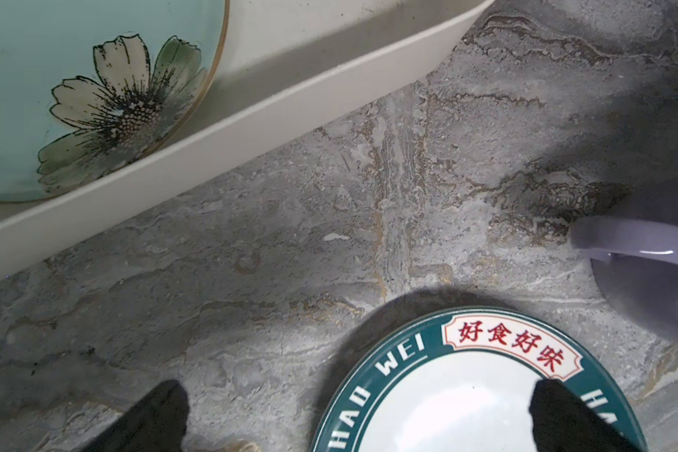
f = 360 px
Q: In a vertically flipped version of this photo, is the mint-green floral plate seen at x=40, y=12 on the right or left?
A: left
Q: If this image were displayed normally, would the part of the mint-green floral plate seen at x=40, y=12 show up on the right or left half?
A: left
